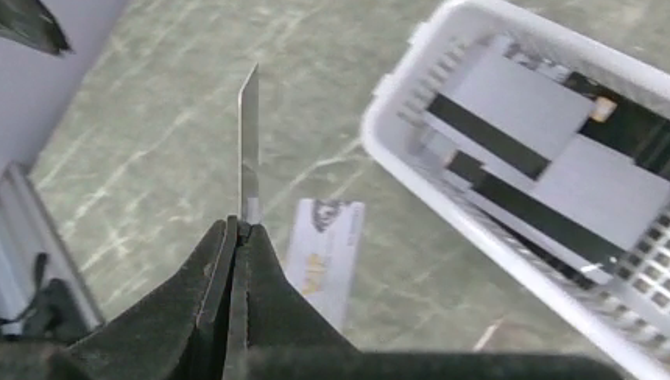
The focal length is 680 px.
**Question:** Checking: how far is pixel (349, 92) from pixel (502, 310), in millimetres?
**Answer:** About 179 millimeters

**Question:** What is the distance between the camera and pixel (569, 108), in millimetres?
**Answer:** About 352 millimeters

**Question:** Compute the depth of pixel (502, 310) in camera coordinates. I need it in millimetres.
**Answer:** About 358 millimeters

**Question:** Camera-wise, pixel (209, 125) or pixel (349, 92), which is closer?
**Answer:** Pixel (349, 92)

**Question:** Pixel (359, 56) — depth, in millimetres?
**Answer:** About 463 millimeters

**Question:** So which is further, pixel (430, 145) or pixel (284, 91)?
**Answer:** Pixel (284, 91)

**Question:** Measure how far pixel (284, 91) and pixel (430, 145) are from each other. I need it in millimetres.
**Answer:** About 146 millimeters

